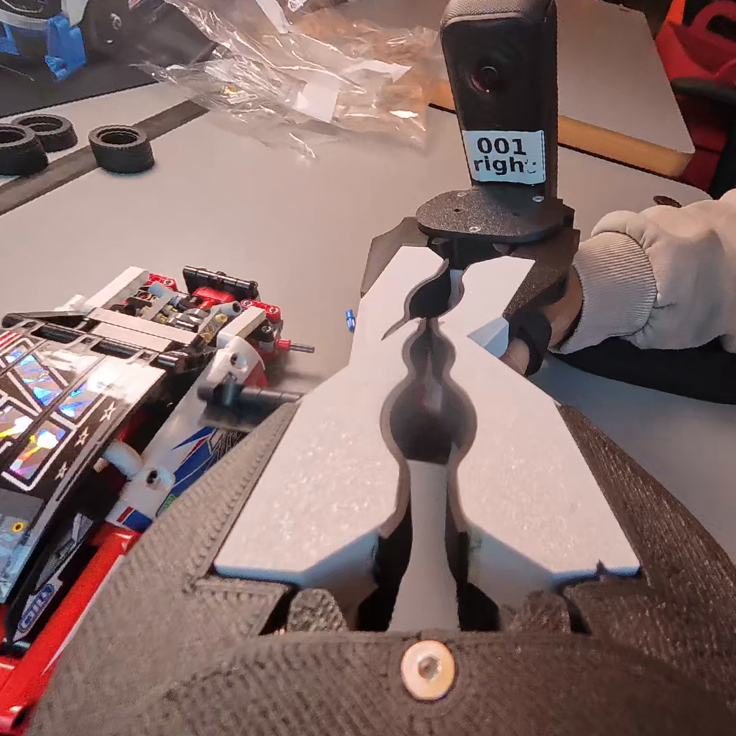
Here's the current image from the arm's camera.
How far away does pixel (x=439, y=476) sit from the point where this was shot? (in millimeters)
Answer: 241 mm.
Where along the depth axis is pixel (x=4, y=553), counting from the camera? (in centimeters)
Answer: 14.9 cm.
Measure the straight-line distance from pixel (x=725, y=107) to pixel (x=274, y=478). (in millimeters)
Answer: 1039 mm.
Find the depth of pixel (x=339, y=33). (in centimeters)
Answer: 55.5 cm.
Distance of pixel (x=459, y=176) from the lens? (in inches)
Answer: 18.6 in.
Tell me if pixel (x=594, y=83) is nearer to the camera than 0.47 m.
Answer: Nope.
